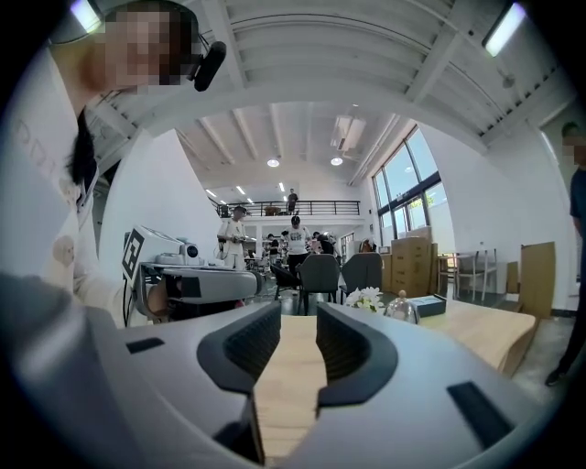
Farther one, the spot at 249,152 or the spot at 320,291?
the spot at 249,152
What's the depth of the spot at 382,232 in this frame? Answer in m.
4.99 m
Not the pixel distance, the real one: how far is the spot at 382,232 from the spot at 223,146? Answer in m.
7.25 m
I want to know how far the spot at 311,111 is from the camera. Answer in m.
3.63 m
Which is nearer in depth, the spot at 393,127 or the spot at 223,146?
the spot at 393,127
